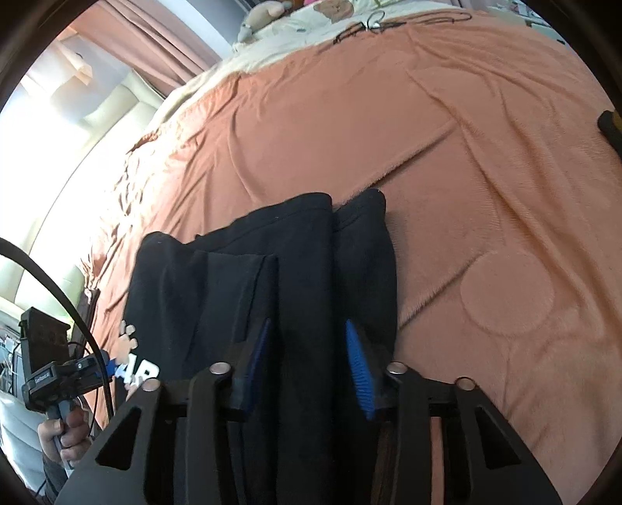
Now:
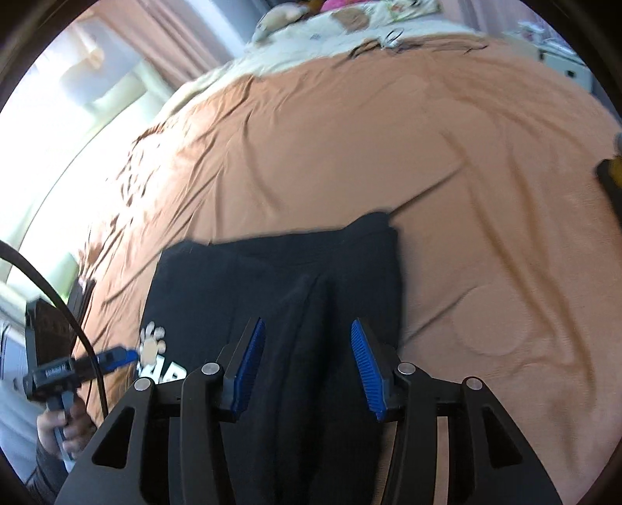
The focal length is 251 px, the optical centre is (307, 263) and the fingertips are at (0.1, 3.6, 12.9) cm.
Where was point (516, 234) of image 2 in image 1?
[524, 190]
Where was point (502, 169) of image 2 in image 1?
[500, 124]
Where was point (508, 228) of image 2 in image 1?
[514, 183]
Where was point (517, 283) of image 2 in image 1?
[532, 244]
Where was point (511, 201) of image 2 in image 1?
[514, 155]
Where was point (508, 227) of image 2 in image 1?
[514, 182]
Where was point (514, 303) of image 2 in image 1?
[532, 268]
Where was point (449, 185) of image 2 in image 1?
[443, 145]
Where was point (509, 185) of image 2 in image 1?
[509, 140]
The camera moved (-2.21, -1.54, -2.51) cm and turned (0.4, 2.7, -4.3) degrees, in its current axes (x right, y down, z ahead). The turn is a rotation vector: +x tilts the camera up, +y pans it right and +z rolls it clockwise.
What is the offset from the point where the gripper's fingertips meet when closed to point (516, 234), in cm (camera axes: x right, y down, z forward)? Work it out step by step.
Same point in image 1: (524, 190)
Lens distortion: too large to triangulate
Estimated depth ≈ 15.5 cm
Right of the camera ≈ 17.6 cm
Down from the camera ≈ -2.5 cm
Offset = (right, down, depth) - fingertips = (17.6, -2.5, 15.5) - (0.1, 3.6, 12.9) = (17.5, -6.1, 2.6) cm
Would the fingertips close on that exact spot? no
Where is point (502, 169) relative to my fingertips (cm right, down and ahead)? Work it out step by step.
Same point in image 1: (500, 124)
Lens distortion: too large to triangulate
Estimated depth ≈ 18.4 cm
Right of the camera ≈ 20.0 cm
Down from the camera ≈ -9.7 cm
Offset = (right, down, depth) - fingertips = (20.0, -9.7, 18.4) - (0.1, 3.6, 12.9) = (19.9, -13.3, 5.5) cm
Would the fingertips close on that exact spot? no
